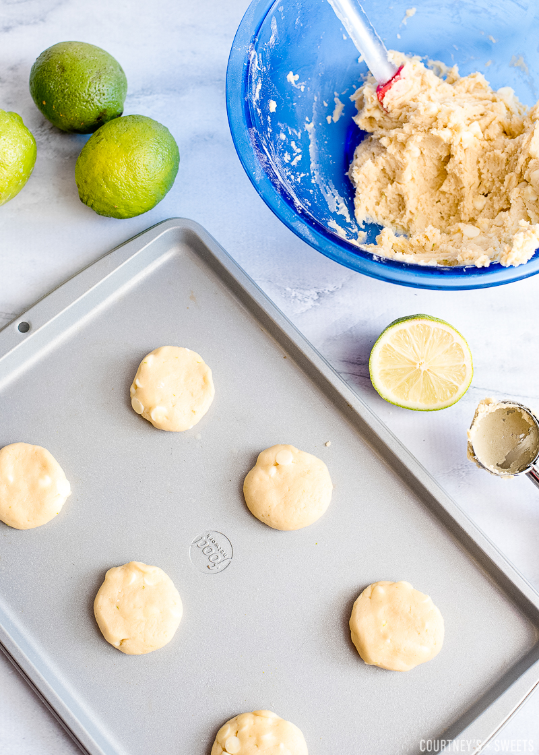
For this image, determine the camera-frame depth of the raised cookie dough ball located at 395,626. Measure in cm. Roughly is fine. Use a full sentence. In this image, the depth of the raised cookie dough ball located at 395,626 is roughly 41 centimeters.
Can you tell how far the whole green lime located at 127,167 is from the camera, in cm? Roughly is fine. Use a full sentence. Looking through the camera, the whole green lime located at 127,167 is about 41 centimeters away.
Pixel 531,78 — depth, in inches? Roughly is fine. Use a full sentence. The camera is separated from pixel 531,78 by 17 inches.
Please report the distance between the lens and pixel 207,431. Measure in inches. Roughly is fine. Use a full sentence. From the viewpoint of this photo, pixel 207,431 is 17 inches away.
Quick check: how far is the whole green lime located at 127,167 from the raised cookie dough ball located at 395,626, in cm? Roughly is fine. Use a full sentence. The real-world distance between the whole green lime located at 127,167 and the raised cookie dough ball located at 395,626 is approximately 26 centimeters.
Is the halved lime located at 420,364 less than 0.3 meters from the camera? no
